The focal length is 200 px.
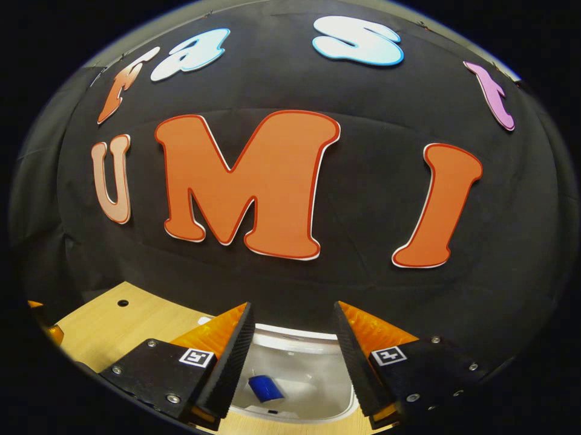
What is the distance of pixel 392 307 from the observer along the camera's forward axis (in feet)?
1.364

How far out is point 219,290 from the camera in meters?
0.477

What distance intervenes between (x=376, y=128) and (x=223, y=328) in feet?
1.125

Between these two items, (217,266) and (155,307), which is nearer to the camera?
(217,266)

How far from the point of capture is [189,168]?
324 millimetres

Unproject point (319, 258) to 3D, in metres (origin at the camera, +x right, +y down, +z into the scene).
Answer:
(0.058, 0.093, 0.376)

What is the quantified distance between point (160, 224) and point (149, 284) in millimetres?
395

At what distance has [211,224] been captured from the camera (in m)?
0.372

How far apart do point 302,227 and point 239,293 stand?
28.5 centimetres

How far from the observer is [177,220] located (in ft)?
1.257

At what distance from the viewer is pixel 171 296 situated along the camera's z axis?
1.860ft

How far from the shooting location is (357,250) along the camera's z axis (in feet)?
1.172

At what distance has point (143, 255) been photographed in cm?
48.3

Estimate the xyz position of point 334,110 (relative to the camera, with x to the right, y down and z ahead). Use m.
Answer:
(0.070, -0.193, 0.261)

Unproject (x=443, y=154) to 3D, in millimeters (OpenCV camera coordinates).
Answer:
(274, -130, 252)

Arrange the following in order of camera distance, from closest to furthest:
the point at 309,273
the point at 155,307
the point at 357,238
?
1. the point at 357,238
2. the point at 309,273
3. the point at 155,307

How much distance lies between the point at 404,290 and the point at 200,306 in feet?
2.051

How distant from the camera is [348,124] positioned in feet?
0.876

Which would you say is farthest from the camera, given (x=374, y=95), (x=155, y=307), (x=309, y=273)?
(x=155, y=307)

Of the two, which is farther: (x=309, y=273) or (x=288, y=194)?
(x=309, y=273)

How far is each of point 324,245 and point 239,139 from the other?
264 millimetres

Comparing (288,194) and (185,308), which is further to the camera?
(185,308)

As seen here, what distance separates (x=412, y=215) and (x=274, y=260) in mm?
291
